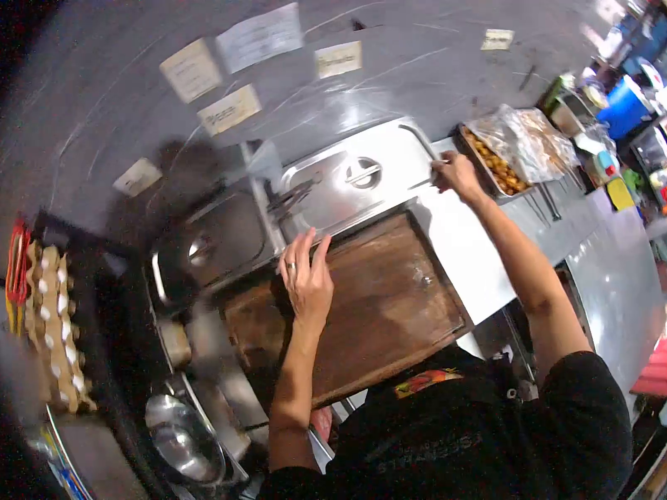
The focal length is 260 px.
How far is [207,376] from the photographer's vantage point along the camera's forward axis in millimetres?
513

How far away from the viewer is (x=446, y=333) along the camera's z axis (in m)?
0.472

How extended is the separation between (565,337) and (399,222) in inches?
16.66

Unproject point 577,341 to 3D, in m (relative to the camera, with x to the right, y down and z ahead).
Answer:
(0.262, 0.104, 0.168)

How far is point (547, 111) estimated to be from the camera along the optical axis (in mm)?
521

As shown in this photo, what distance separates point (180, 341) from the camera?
1.732 feet

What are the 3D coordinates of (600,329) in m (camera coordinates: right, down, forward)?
(0.811, 0.256, 0.429)

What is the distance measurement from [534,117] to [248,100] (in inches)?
33.80

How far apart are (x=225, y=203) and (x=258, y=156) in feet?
0.353

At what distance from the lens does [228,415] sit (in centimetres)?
47.4

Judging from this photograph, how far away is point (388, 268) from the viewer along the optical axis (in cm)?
53.9

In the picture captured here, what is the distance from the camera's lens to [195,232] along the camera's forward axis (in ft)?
1.509

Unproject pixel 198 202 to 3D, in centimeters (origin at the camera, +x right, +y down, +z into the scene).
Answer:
(-27.3, -9.3, 45.7)

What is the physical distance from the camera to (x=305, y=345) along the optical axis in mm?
385

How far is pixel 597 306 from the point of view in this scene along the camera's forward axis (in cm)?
44.9

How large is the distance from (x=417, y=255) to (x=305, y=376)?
333 millimetres
